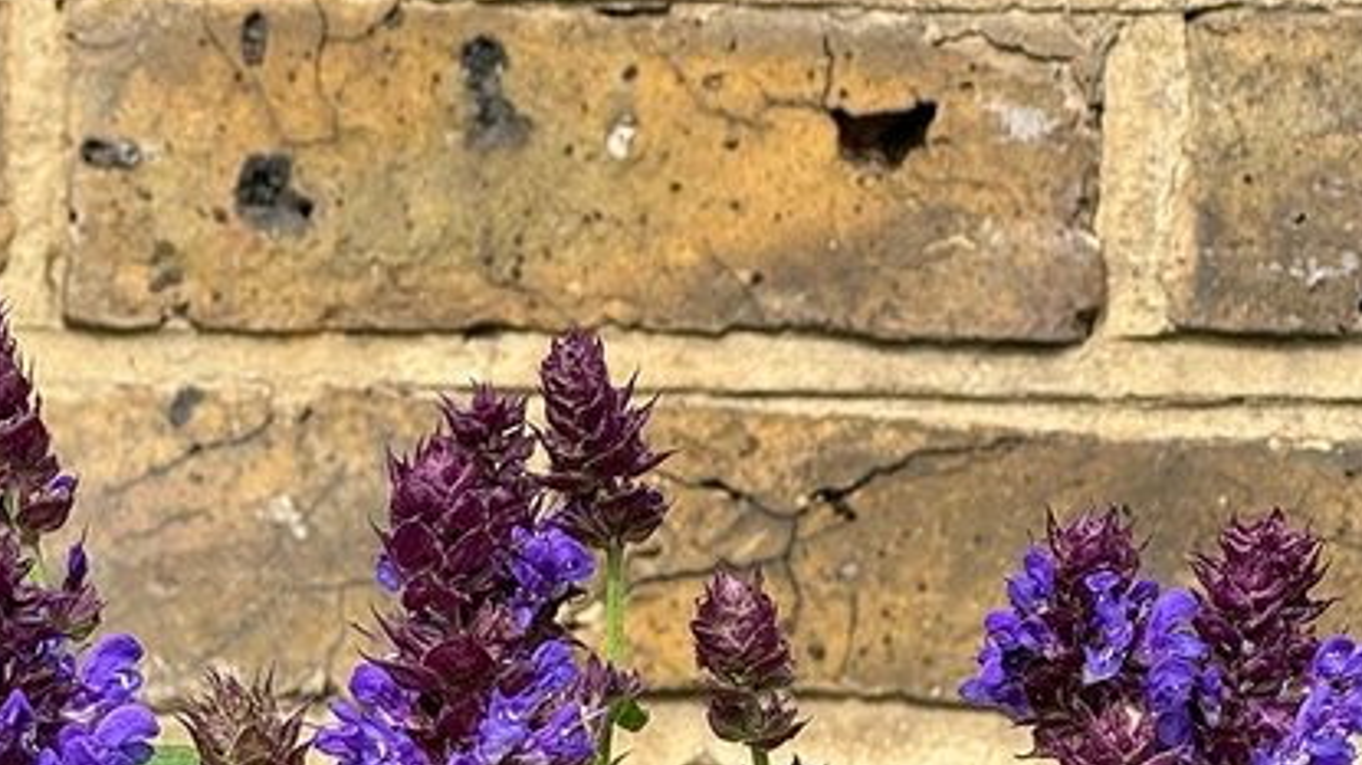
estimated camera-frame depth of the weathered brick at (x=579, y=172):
1055 millimeters
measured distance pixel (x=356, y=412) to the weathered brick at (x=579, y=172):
74 millimeters
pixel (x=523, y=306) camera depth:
1058 millimeters
